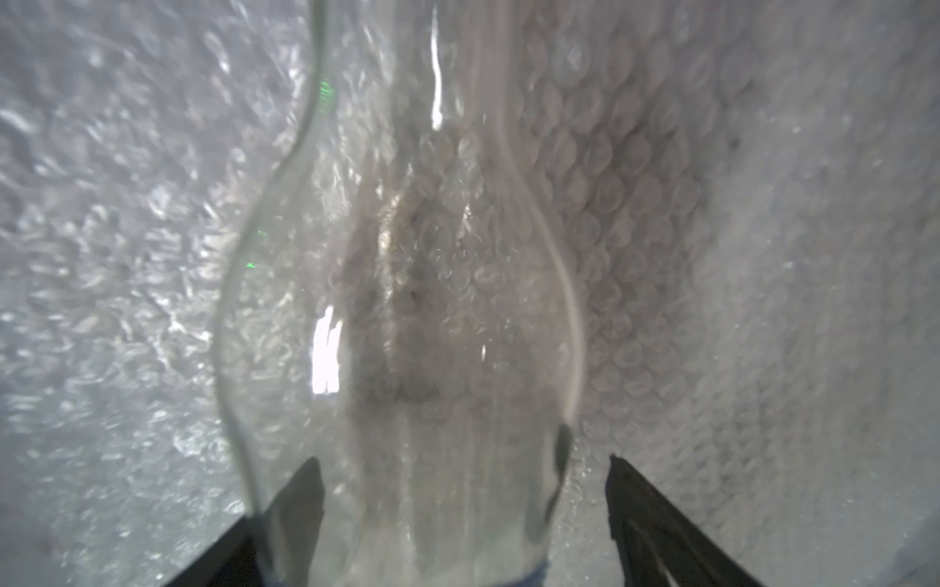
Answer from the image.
jaw tip to the bubble wrap seen at (729, 129) distance ... 11.9 cm.
